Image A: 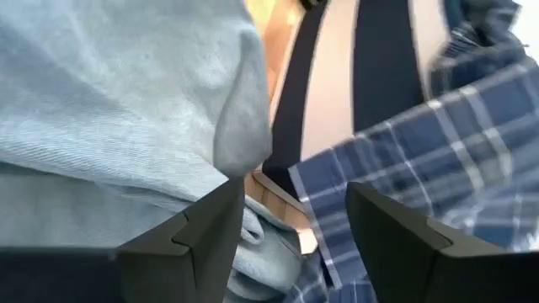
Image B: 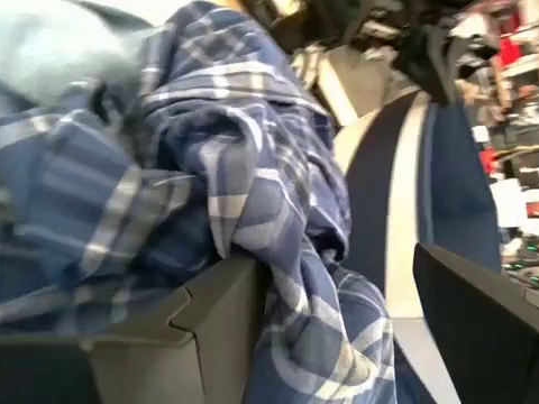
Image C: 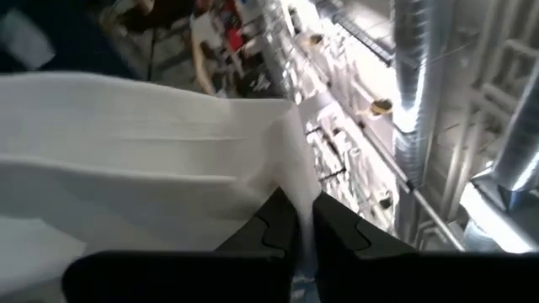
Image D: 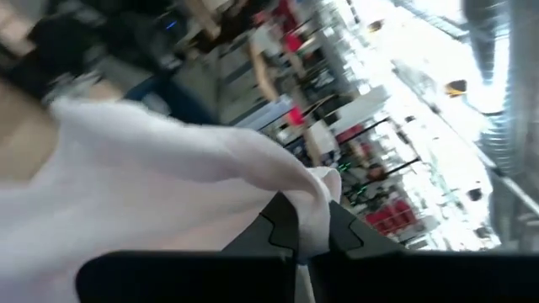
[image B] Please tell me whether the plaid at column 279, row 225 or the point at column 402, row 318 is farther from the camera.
the point at column 402, row 318

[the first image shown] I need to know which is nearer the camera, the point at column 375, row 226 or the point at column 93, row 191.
the point at column 375, row 226

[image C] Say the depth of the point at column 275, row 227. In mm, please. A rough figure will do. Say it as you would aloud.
sixty-eight millimetres

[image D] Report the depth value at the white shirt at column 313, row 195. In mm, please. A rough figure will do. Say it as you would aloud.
ninety millimetres

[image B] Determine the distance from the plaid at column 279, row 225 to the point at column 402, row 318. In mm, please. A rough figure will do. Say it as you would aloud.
one hundred eighty-five millimetres

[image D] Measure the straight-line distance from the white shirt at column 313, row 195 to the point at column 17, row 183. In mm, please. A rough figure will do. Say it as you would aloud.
five hundred twenty-eight millimetres

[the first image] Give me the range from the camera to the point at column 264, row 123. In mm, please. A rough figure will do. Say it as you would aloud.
two hundred sixty-five millimetres

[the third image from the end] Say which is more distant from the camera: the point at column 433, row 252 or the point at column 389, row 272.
the point at column 389, row 272

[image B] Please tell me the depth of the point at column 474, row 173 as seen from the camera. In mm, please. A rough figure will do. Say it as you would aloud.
five hundred thirty-four millimetres

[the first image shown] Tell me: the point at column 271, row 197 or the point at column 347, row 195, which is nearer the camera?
the point at column 347, row 195

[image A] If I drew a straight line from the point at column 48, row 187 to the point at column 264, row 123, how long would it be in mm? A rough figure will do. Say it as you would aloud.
one hundred seventy-two millimetres

